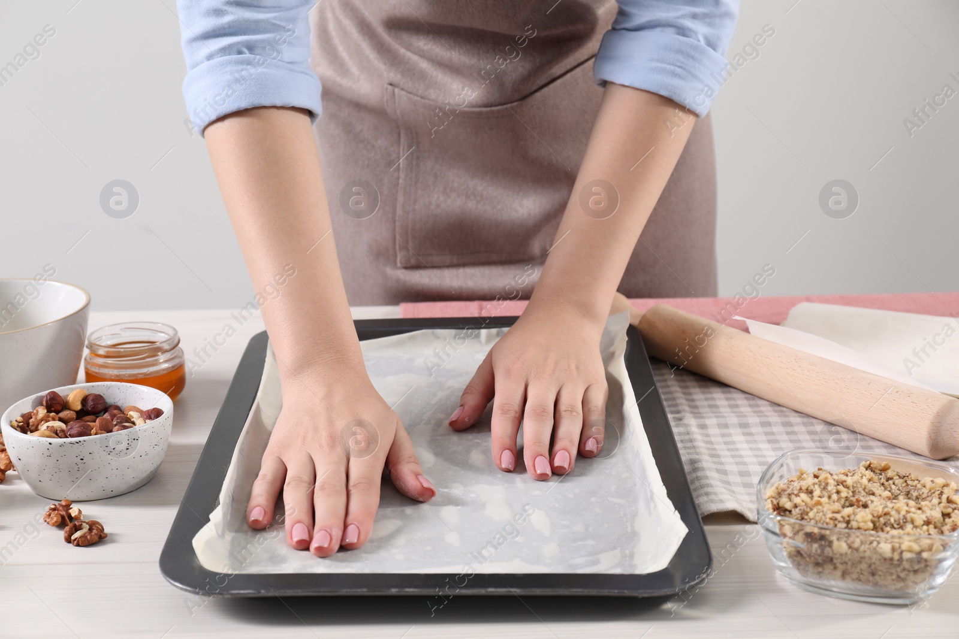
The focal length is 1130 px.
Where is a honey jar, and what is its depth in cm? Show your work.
Position in the image: (137, 356)
Edge pixels: (86, 347), (185, 364)
Span in pixels = sqrt((185 - 86)**2 + (364 - 347)**2) = 100 px
Physical span ~ 7.1 cm
Distance = focal length * physical span / span in pixels = 1130 * 7.1 / 100 = 80.2 cm
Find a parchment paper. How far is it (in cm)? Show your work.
Position in the image: (469, 481)
Edge pixels: (228, 481), (665, 488)
Span in pixels = sqrt((665 - 228)**2 + (488 - 481)**2) = 437 px
Physical span ~ 25.8 cm
Distance = focal length * physical span / span in pixels = 1130 * 25.8 / 437 = 66.7 cm
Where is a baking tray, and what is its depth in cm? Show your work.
Position in the image: (429, 585)
Edge pixels: (183, 505), (693, 505)
Span in pixels = 693 - 183 = 510 px
Physical span ~ 27.5 cm
Distance = focal length * physical span / span in pixels = 1130 * 27.5 / 510 = 60.9 cm
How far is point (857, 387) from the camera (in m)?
0.74
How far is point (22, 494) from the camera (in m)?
0.70
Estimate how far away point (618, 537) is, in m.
0.64
